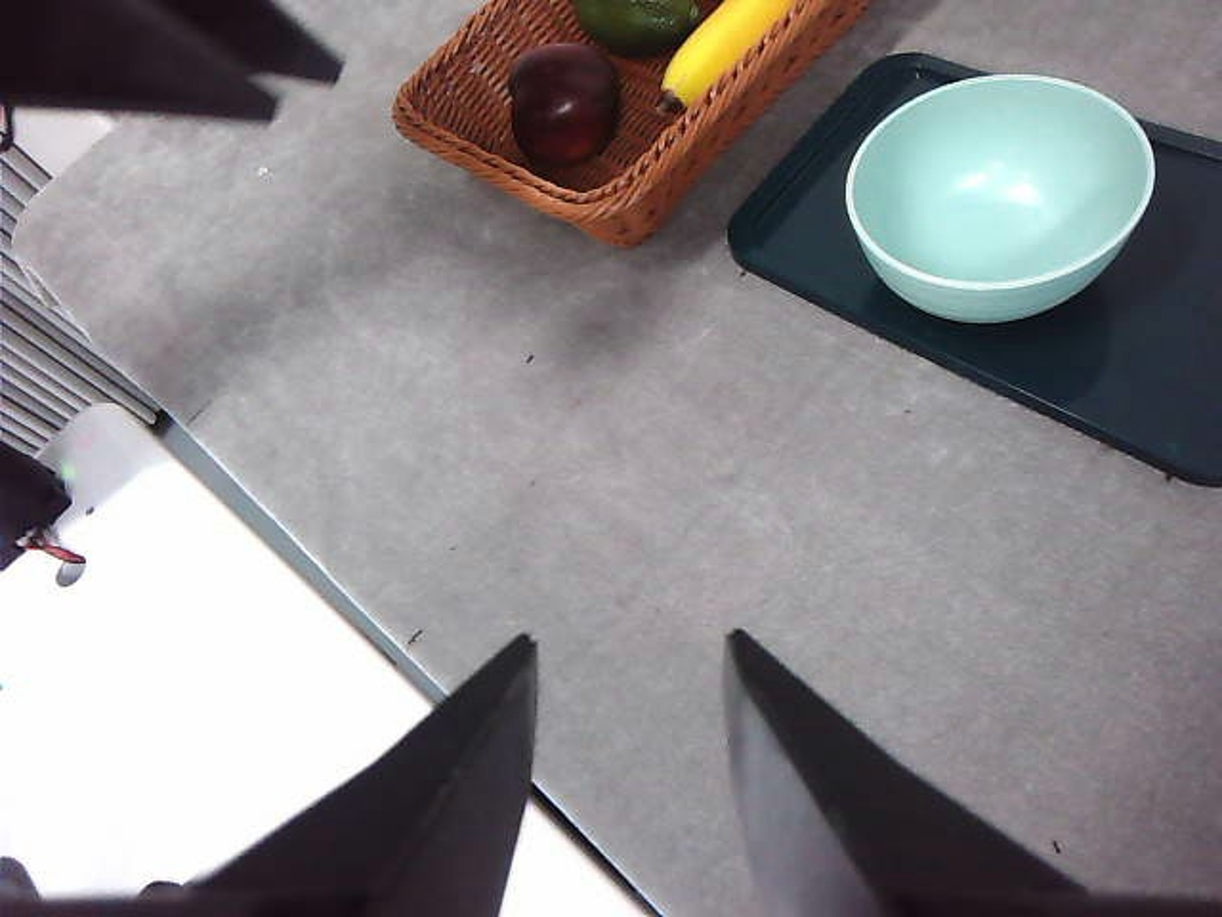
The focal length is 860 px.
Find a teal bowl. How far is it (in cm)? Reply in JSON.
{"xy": [999, 190], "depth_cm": 41.4}
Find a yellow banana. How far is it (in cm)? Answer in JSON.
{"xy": [715, 29], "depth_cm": 46.7}
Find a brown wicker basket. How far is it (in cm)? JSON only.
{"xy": [451, 106], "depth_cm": 52.3}
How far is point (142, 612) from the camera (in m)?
0.454
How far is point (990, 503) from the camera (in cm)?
35.8
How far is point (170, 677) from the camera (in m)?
0.429
